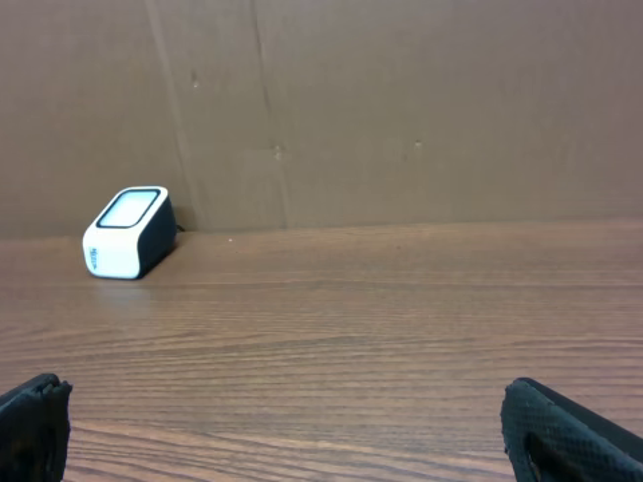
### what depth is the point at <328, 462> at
Roughly 0.293 meters

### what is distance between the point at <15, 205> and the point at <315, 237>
Roughly 0.562 meters

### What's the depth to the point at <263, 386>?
Roughly 0.365 meters

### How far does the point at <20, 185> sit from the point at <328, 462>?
Roughly 0.731 meters

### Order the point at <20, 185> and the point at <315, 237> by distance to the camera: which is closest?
The point at <315, 237>

